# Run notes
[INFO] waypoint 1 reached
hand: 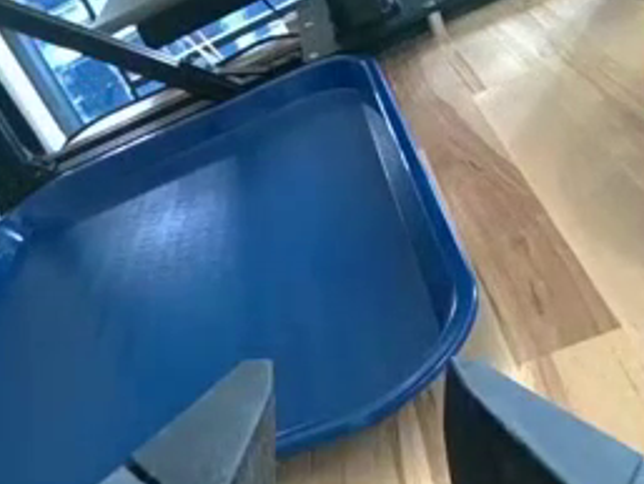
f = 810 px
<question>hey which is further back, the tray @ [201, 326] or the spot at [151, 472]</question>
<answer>The tray @ [201, 326].</answer>
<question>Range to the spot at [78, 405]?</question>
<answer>44.4 cm.</answer>
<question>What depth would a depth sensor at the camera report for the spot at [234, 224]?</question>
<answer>55.6 cm.</answer>
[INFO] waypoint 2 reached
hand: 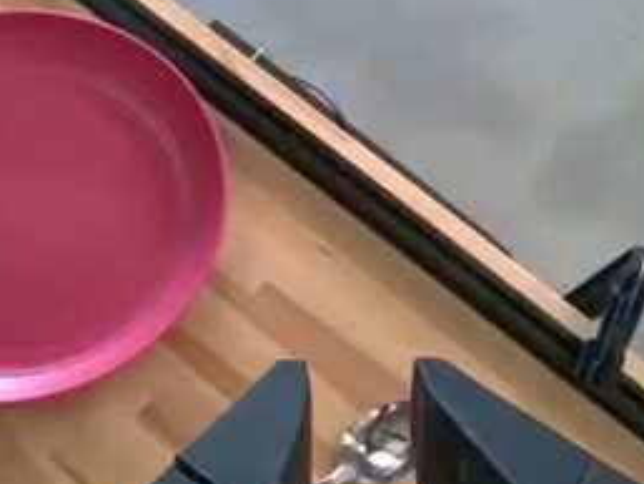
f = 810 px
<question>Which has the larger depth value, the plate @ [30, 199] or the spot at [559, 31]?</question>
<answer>The spot at [559, 31].</answer>
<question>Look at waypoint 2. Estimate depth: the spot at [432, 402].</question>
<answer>9.3 cm.</answer>
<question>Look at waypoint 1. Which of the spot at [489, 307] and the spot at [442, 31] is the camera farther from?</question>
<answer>The spot at [442, 31].</answer>
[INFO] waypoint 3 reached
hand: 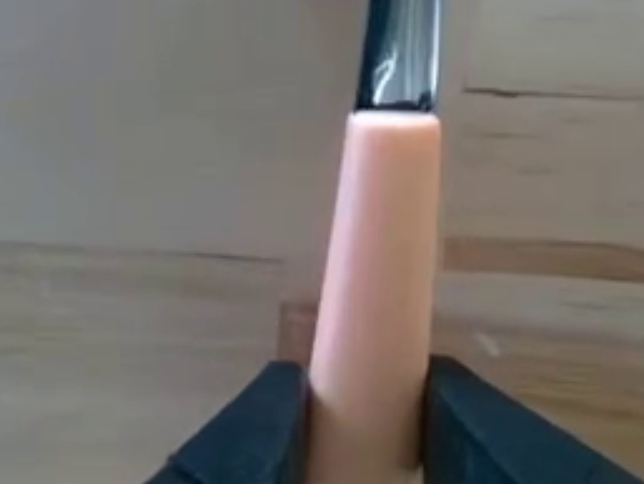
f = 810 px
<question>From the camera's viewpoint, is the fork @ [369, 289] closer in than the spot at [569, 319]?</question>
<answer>Yes.</answer>
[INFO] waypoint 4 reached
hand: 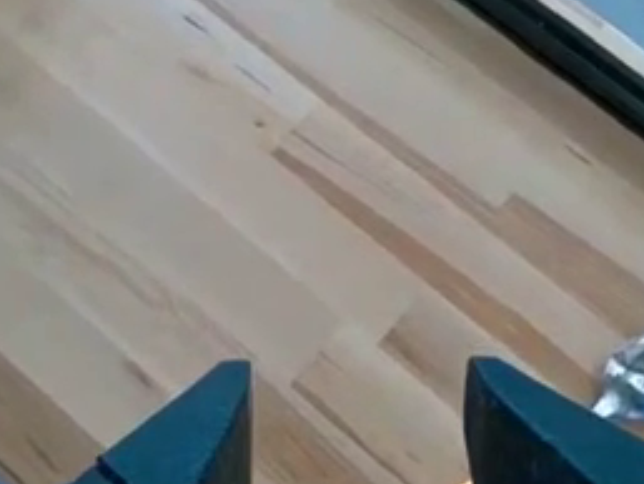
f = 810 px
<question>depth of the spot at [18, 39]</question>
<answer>47.3 cm.</answer>
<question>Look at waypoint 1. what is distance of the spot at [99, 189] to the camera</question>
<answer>70.1 cm.</answer>
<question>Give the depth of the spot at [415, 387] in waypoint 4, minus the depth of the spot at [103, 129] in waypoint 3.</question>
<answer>32.8 cm.</answer>
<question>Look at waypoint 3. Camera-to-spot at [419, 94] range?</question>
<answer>10.2 cm.</answer>
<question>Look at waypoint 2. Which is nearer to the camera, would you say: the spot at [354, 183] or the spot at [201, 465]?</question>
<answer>The spot at [201, 465].</answer>
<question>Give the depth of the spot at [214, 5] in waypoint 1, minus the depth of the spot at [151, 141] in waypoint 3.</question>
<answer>56.5 cm.</answer>
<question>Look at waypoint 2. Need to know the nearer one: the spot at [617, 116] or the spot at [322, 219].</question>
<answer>The spot at [322, 219].</answer>
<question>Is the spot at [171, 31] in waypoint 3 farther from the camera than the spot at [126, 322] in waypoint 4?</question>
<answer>No.</answer>
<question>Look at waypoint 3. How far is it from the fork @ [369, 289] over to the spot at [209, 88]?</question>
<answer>3.4 cm.</answer>
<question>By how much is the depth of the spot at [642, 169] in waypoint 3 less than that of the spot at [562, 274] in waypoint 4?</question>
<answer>33.7 cm.</answer>
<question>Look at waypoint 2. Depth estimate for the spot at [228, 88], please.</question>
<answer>53.8 cm.</answer>
